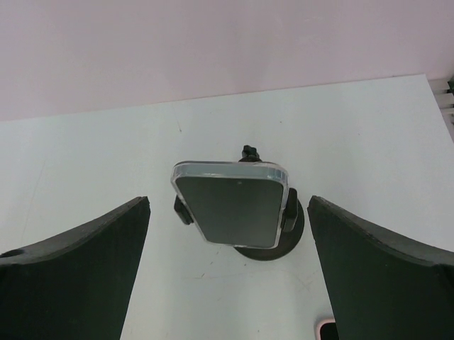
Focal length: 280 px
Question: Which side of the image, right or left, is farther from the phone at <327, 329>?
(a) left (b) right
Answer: a

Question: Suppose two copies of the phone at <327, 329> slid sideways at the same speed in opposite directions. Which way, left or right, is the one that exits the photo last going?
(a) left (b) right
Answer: a

